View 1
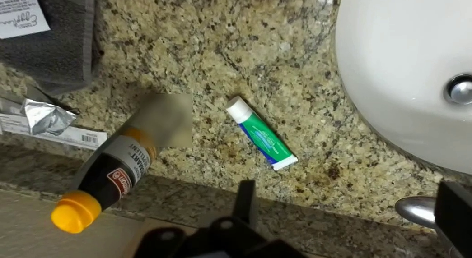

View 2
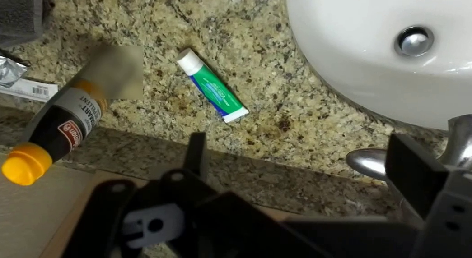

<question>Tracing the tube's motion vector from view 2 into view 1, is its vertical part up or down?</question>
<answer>Down.</answer>
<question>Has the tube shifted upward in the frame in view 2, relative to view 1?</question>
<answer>Yes.</answer>
